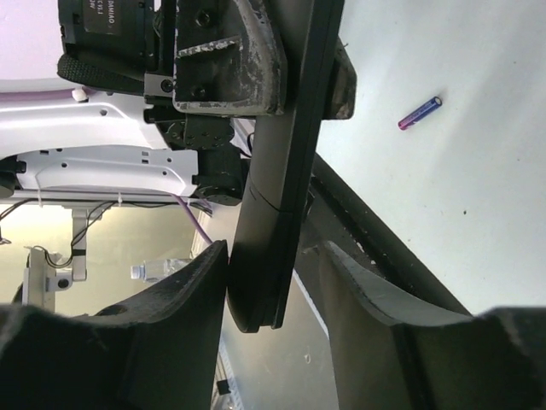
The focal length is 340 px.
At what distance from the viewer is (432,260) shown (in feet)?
0.980

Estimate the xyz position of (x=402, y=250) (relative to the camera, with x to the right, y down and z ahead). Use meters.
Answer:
(0.125, 0.044, 0.332)

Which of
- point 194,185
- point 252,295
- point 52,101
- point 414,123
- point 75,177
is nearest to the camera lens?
point 252,295

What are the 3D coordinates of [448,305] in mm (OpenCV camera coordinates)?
(149, 85, 287)

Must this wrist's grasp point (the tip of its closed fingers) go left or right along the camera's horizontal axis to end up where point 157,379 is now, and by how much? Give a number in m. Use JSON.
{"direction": "left", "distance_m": 0.021}

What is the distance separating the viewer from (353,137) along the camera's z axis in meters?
0.396

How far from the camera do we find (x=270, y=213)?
112 mm

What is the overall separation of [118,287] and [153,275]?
0.761 metres

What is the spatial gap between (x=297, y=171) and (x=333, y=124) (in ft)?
1.143

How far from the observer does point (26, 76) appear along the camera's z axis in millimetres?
579

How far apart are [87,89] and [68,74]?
7.1 centimetres

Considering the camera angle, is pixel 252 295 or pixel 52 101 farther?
pixel 52 101

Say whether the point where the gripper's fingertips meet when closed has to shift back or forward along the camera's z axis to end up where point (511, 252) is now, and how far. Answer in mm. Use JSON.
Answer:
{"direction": "forward", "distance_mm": 91}

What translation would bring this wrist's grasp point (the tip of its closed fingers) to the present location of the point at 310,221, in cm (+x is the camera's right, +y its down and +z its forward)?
(4.9, 0.3, 31.4)

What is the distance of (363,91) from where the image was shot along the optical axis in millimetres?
382

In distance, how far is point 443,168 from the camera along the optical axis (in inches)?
11.47

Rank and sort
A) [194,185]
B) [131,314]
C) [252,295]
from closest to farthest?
[131,314], [252,295], [194,185]

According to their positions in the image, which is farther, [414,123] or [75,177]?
[75,177]

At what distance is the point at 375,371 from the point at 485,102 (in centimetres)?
27.0

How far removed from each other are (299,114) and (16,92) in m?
0.305

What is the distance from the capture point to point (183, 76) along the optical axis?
140 mm

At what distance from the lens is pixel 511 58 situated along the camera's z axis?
0.244m

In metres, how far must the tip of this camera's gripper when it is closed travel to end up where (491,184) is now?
0.200

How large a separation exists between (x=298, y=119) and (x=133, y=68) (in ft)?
0.547

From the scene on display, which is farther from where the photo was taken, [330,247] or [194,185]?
[194,185]

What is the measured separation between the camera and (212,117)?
264 mm

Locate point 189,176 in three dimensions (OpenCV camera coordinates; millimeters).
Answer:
(-113, -40, 434)
